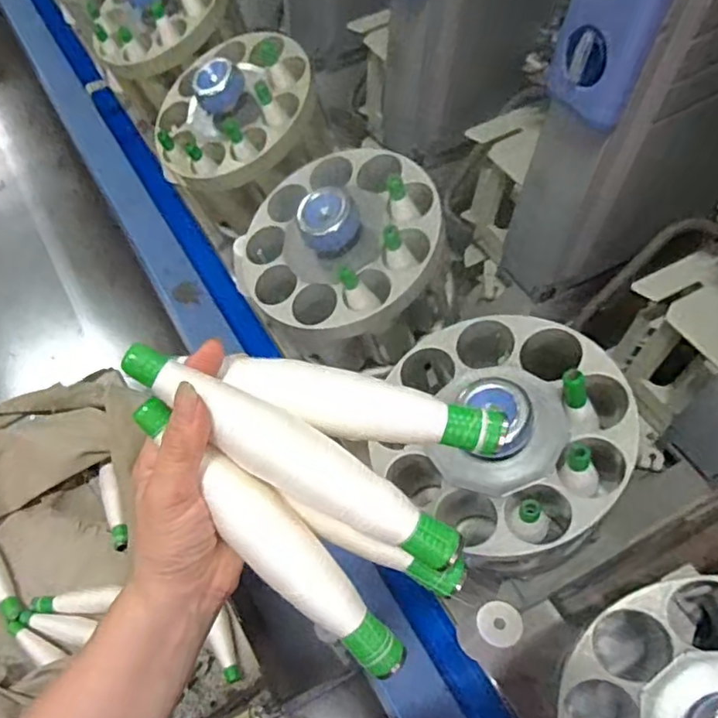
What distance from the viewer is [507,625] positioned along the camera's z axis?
0.61 metres

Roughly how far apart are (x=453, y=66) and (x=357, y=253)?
1.044 feet

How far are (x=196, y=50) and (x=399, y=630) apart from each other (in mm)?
1050

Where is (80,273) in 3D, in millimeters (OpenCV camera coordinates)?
(-890, -268, 1860)

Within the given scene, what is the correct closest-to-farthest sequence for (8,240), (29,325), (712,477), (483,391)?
(483,391) < (712,477) < (29,325) < (8,240)

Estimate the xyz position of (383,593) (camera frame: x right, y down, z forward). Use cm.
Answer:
(4.5, 43.5, 105.6)

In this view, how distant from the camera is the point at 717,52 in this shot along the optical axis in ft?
2.15

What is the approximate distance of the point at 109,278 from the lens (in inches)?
73.07

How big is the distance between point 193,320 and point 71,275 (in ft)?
2.25

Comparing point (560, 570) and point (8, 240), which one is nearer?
point (560, 570)

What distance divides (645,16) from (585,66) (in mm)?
65

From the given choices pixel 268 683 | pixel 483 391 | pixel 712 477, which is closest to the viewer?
pixel 483 391

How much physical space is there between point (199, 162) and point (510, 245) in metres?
0.46

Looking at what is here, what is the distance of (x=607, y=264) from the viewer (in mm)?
878

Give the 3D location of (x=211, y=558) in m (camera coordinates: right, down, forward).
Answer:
(-0.080, 0.109, 0.304)

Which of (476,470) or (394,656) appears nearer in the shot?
(394,656)

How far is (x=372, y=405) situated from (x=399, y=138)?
78.4cm

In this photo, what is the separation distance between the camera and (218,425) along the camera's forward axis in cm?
29.3

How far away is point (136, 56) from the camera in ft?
3.43

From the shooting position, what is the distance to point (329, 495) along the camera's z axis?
0.31 meters

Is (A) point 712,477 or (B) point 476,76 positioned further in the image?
(B) point 476,76

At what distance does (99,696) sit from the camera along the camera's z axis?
27.4cm

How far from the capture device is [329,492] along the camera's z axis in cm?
31.0
